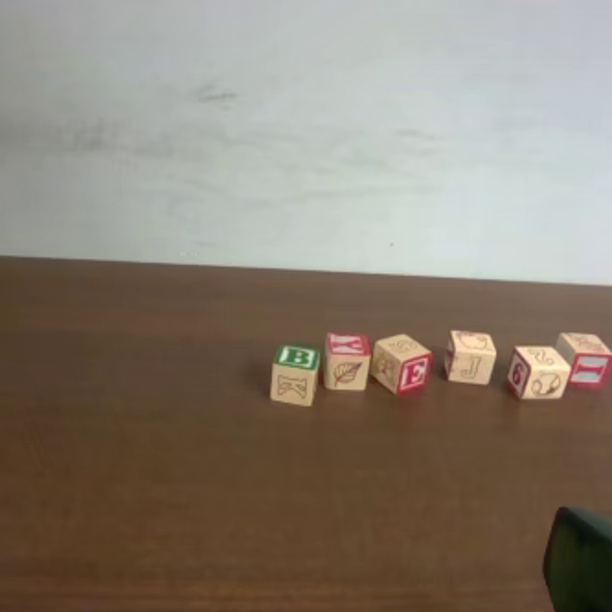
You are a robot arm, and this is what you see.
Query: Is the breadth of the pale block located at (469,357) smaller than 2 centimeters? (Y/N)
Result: N
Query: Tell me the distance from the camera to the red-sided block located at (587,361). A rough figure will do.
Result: 45 centimeters
